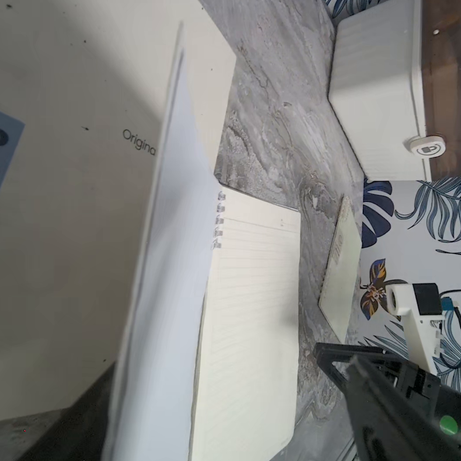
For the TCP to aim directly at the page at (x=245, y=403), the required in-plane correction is one millimetre right and two hundred six millimetres down.
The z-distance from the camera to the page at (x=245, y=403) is two hundred ninety-four millimetres.
